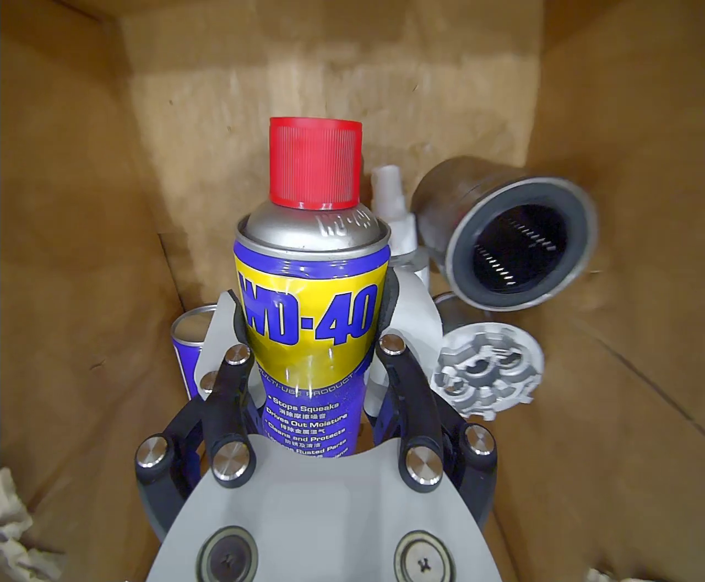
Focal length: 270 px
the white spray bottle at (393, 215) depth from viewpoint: 14 centimeters
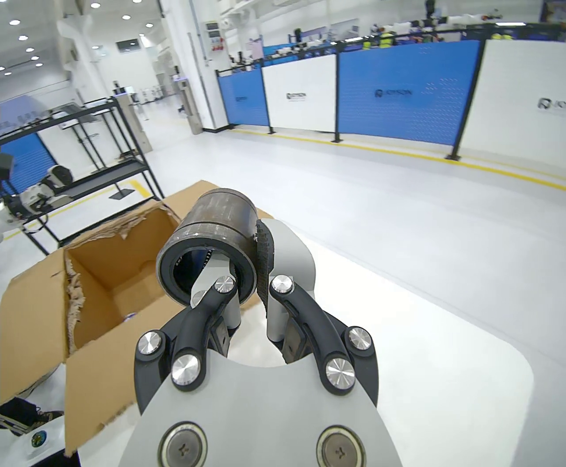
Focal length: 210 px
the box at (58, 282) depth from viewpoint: 36 centimeters
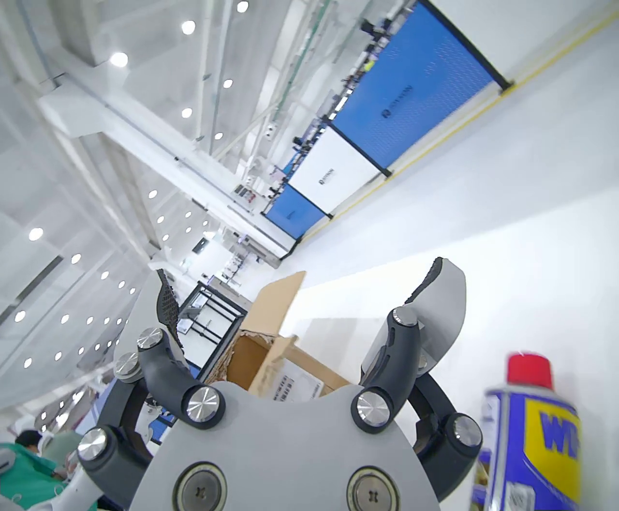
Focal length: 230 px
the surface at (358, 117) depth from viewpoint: 262 centimeters
